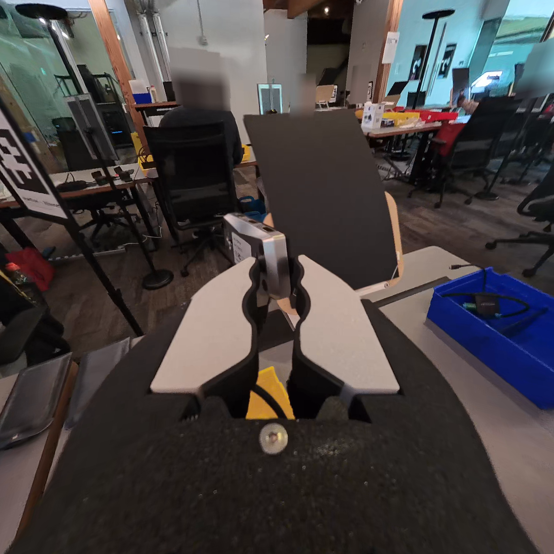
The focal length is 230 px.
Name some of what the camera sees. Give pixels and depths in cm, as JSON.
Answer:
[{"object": "silver HDMI switch", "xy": [263, 243], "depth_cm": 12.5}, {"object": "dark board", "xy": [318, 198], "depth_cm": 52.1}, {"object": "office chair", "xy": [192, 174], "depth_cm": 154.4}, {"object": "blue bin", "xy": [491, 332], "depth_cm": 48.3}]

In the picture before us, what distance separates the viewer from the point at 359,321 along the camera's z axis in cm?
8.3

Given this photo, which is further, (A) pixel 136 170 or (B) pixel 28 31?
(B) pixel 28 31

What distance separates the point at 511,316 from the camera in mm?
555

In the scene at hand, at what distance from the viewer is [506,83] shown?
10.282 feet

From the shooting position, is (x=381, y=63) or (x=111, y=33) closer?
(x=111, y=33)

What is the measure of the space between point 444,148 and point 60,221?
10.746 feet

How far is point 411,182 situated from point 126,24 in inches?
214.31

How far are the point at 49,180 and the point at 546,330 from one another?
129.4cm

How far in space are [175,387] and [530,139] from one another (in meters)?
5.394

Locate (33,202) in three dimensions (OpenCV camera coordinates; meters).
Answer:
(-0.717, -0.220, 0.683)

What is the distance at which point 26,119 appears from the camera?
3.884 meters

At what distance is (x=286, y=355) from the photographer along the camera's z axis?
57.2 cm

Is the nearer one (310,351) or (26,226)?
(310,351)

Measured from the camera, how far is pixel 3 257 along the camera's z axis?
954 mm

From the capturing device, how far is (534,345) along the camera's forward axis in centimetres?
55.3

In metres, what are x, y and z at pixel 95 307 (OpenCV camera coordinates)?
(-1.345, 0.224, 1.727)

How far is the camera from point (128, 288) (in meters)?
1.877
